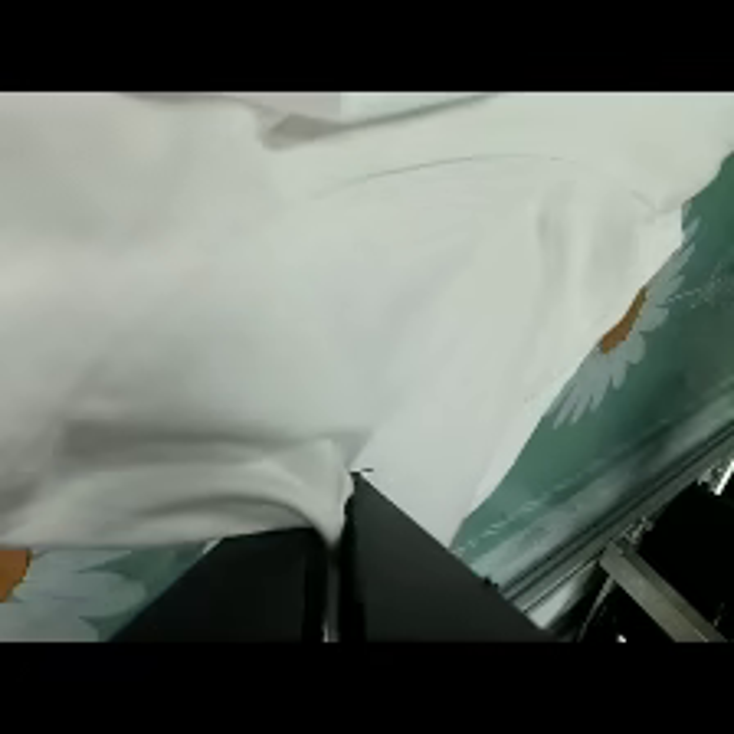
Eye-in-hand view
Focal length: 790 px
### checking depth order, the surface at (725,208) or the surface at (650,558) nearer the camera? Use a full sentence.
In the depth comparison of the surface at (725,208) and the surface at (650,558), the closer one is the surface at (725,208).

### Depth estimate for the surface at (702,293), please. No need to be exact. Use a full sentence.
The distance from the camera to the surface at (702,293) is 0.46 m.

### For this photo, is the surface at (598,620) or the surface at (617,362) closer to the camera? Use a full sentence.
Of the surface at (617,362) and the surface at (598,620), the one nearer the lens is the surface at (617,362).

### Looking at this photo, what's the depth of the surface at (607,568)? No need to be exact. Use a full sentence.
The depth of the surface at (607,568) is 0.55 m.

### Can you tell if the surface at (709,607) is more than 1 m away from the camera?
No

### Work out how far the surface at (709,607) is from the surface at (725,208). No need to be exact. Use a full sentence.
The surface at (709,607) and the surface at (725,208) sit about 0.31 m from each other.

